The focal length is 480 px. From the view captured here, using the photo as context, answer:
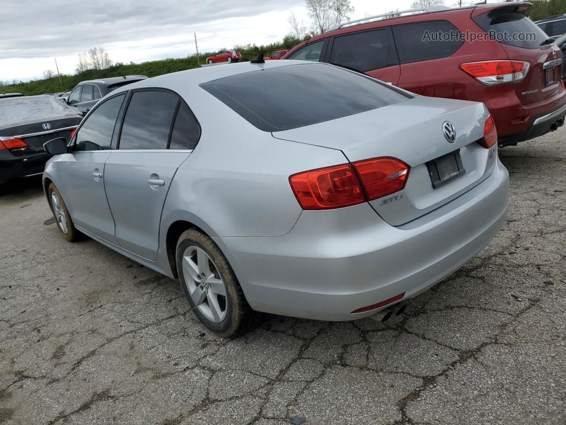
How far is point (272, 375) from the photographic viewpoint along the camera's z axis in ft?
8.39

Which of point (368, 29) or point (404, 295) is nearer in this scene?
point (404, 295)

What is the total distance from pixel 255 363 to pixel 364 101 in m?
1.64

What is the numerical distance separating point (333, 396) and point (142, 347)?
1.29m

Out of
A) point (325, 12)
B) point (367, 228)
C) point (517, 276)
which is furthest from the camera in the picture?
point (325, 12)

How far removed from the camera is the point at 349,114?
2.65m

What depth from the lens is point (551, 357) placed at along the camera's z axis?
236 centimetres

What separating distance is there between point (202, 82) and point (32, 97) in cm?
748

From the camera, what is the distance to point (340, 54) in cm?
597

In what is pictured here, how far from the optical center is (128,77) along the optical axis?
1120 centimetres

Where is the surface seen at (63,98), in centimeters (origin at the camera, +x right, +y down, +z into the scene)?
(-667, -347, 1469)

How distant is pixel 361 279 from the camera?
2.14 metres

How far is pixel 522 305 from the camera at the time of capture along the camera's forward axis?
2.85 metres

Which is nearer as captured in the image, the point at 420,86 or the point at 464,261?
the point at 464,261

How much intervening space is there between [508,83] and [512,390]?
11.1 ft

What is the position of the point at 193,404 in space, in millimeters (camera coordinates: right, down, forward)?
(-441, 951, 2395)

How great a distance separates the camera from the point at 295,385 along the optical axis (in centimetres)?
245

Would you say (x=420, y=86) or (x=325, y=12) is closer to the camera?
(x=420, y=86)

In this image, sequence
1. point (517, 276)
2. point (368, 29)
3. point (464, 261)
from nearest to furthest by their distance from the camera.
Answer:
point (464, 261), point (517, 276), point (368, 29)

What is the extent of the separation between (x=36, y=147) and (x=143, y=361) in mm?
5779

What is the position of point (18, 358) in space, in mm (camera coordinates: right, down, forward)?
(-1662, 917, 3043)

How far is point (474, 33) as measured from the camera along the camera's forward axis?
15.9 feet

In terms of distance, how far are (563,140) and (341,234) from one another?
597 centimetres
